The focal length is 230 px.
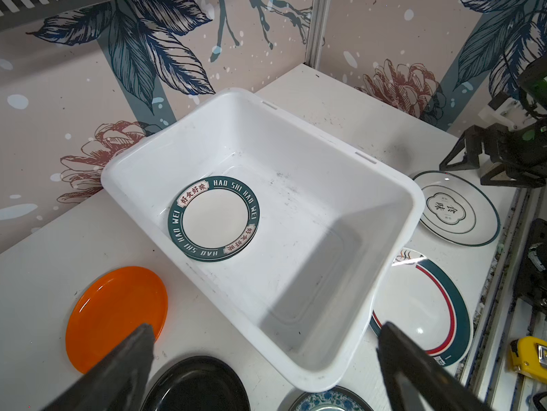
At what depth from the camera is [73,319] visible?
355mm

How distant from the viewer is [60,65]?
0.368 metres

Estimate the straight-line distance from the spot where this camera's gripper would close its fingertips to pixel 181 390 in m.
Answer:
0.325

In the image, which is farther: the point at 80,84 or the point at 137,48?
the point at 137,48

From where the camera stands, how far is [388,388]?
90mm

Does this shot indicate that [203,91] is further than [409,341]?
Yes

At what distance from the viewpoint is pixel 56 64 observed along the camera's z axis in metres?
0.364

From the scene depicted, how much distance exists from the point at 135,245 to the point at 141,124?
0.867 ft

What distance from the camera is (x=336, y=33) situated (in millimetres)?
759

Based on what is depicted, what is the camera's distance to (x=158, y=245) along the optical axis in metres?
0.293

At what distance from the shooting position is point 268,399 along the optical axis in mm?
336

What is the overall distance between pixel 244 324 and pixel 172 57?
536mm

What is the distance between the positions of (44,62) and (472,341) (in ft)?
2.684

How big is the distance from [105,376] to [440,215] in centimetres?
60.7

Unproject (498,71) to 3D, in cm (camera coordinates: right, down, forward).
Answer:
(53.8, -30.0, 56.7)

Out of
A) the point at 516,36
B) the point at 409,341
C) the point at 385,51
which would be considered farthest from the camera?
the point at 385,51

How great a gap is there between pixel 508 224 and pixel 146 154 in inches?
29.31

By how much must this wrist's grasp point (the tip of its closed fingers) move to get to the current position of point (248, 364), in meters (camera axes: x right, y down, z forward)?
(-0.035, 0.177, 0.261)

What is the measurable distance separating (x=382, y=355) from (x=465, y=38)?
0.767 m

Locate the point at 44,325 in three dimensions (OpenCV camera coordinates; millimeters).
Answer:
(-374, 183, 365)

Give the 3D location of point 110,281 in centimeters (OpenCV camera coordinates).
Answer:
(-28.2, 12.3, 39.1)

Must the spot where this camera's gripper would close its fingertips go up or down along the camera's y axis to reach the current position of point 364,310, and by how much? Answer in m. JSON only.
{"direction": "down", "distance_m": 0.061}

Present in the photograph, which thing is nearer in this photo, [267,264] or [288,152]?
[267,264]

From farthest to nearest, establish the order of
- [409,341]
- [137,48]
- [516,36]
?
[516,36] > [137,48] > [409,341]

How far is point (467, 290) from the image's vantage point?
43.3cm

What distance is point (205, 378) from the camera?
0.332 meters

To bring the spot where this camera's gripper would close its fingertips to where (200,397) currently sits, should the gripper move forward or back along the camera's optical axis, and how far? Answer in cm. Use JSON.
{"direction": "forward", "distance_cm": 22.9}
